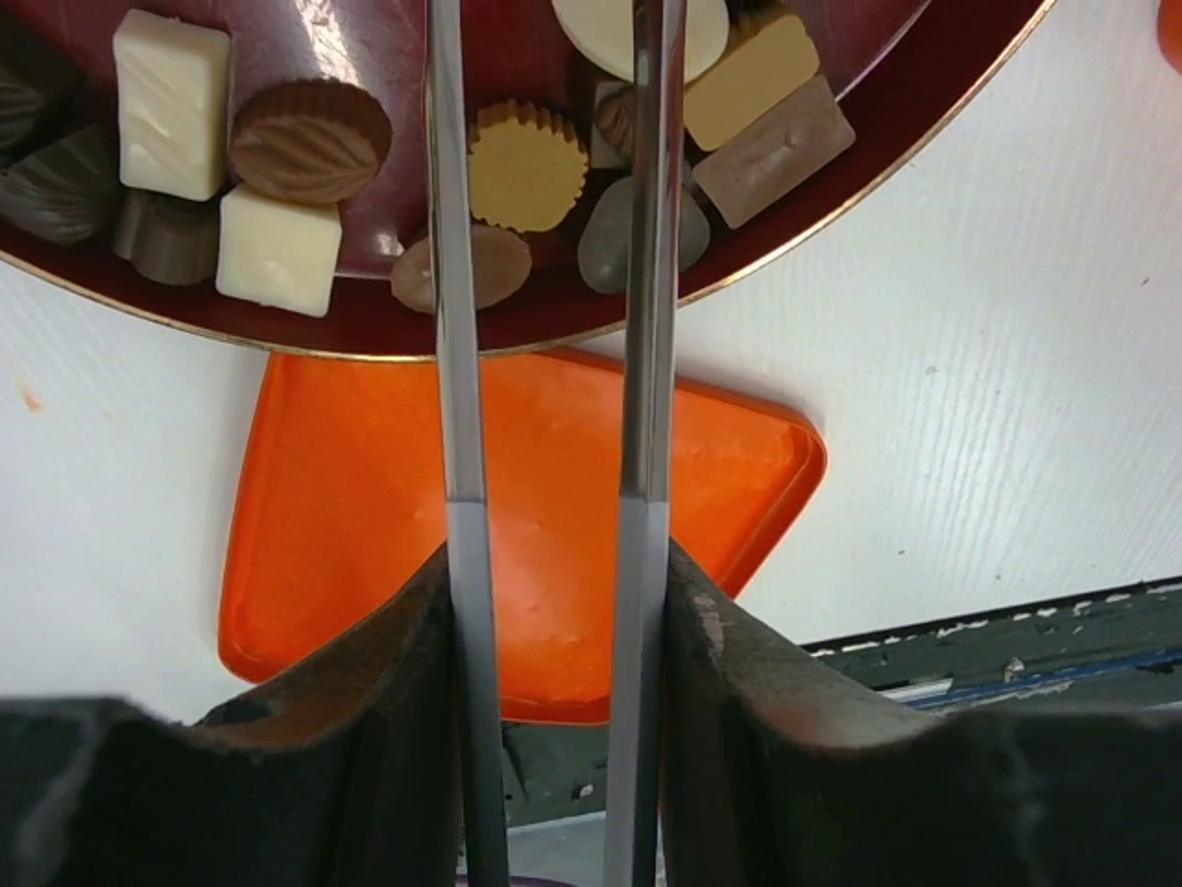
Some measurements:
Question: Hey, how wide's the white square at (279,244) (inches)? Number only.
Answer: 1.0

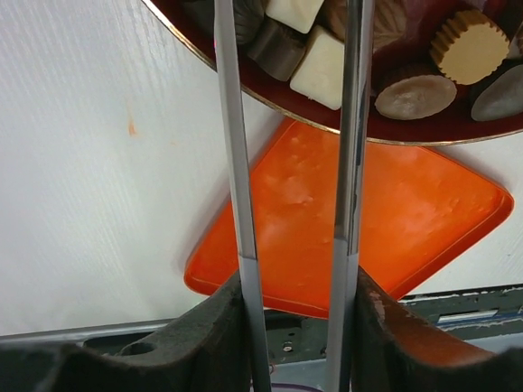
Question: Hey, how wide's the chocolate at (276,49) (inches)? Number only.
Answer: 0.8

